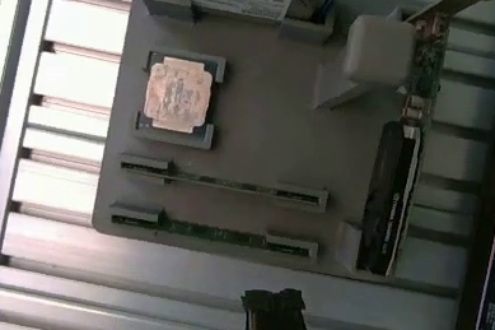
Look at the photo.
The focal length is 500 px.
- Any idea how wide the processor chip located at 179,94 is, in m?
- roughly 0.043 metres
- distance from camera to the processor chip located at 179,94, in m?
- roughly 0.346 metres
